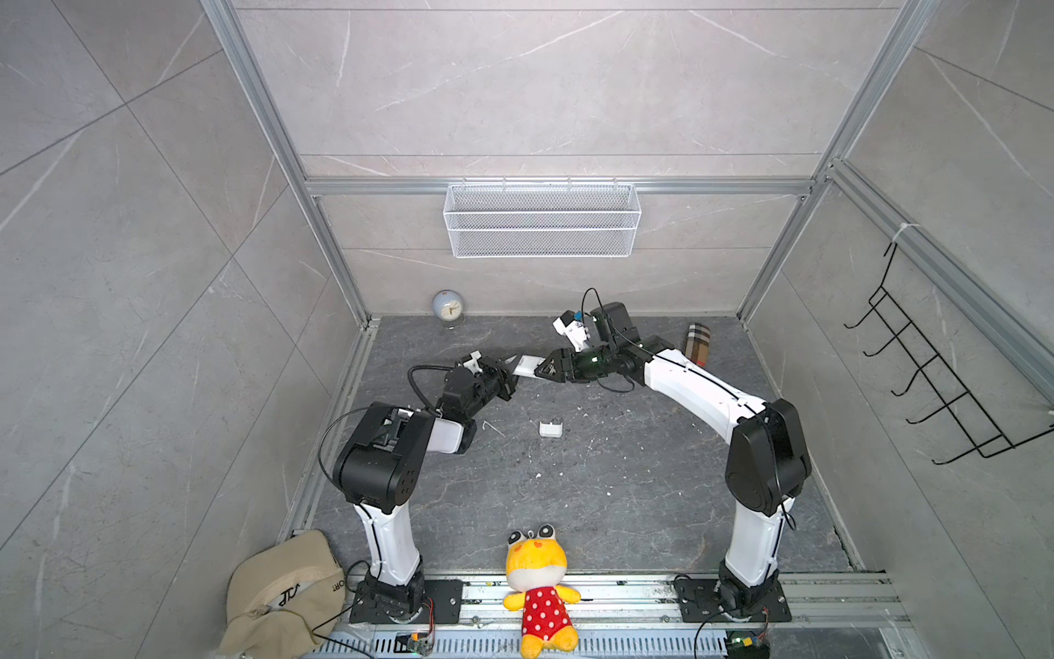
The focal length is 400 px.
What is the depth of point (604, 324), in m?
0.729
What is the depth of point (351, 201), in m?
0.979
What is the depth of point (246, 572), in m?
0.771
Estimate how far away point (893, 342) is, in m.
0.754
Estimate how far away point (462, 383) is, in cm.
75.5
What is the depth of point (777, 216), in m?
1.015
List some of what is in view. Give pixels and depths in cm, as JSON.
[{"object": "plaid cylindrical can", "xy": [698, 334], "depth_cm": 114.2}, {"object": "small round clock", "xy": [447, 305], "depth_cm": 116.1}, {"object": "beige cap", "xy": [286, 598], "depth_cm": 75.2}, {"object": "yellow frog plush toy", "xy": [536, 560], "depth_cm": 72.7}, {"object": "white wire mesh basket", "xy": [483, 225], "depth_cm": 90.0}, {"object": "aluminium rail", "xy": [629, 602], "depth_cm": 76.3}]
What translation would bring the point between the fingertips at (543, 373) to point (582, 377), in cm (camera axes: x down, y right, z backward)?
0.3, 7.6, 6.9
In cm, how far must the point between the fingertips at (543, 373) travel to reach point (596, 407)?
24.0
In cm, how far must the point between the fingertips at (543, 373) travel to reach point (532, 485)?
25.7
